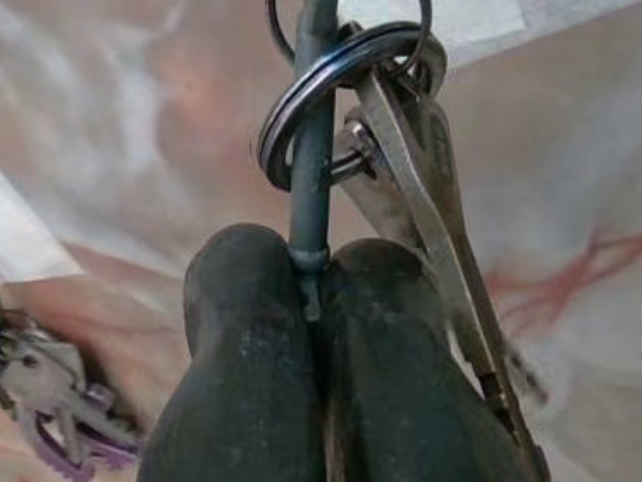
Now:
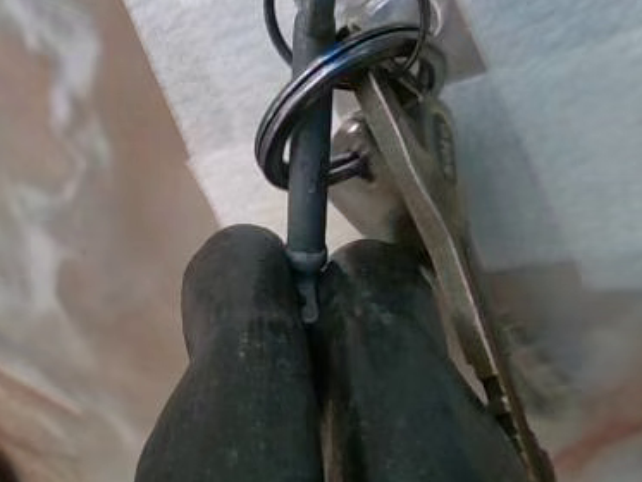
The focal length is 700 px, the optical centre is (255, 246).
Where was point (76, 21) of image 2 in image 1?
out of view
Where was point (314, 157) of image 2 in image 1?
on the gripper
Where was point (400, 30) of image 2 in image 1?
on the gripper
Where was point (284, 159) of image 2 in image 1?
on the gripper
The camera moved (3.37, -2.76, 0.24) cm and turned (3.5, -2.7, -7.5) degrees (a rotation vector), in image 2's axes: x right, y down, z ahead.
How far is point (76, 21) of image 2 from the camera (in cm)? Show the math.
Same point in image 1: out of view, so can't triangulate
Estimated depth ≈ 11.9 cm
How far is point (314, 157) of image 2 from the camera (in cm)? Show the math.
Same point in image 1: it moves with the camera, so can't triangulate
Estimated depth ≈ 9.8 cm
